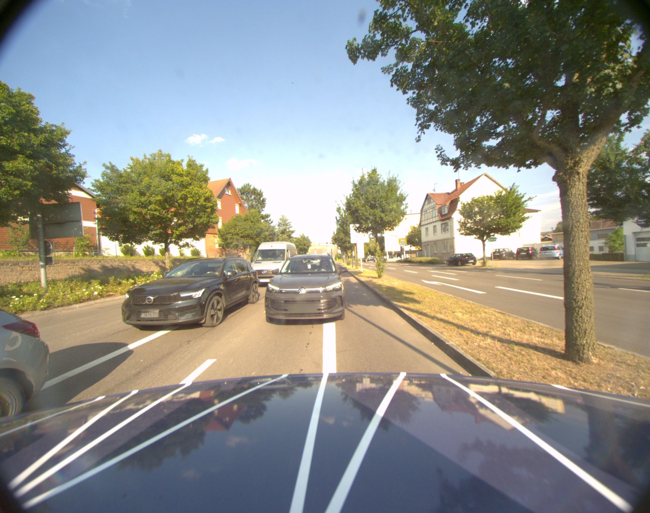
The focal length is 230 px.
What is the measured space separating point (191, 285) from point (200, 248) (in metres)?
29.7

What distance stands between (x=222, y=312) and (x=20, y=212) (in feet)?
32.6

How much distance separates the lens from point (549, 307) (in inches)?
254

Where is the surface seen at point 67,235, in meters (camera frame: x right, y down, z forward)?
(-10.56, -0.98, 9.30)

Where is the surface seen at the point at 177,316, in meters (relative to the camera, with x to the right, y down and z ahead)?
(-2.91, 1.12, 4.47)

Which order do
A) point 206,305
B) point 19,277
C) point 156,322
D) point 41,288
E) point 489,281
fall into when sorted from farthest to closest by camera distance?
point 19,277, point 489,281, point 41,288, point 206,305, point 156,322

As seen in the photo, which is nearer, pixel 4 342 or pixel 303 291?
pixel 4 342

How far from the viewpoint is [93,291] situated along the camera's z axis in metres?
9.49

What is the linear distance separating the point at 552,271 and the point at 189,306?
22.4 metres

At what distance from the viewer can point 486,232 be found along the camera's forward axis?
70.5 ft

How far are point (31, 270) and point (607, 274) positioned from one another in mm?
35064

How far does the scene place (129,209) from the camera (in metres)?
13.5

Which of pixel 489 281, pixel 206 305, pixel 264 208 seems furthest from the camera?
pixel 264 208

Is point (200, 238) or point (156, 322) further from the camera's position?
point (200, 238)

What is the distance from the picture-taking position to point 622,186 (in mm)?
11052

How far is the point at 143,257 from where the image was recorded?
77.6 feet

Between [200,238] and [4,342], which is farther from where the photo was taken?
[200,238]

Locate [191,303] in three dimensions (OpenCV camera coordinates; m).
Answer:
(-2.84, 0.93, 4.80)

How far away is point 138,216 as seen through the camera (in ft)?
43.2

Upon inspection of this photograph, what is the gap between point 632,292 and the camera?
8.35 m

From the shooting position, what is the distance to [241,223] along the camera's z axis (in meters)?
23.9

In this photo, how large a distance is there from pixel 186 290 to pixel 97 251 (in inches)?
937

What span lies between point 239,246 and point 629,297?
27483 millimetres
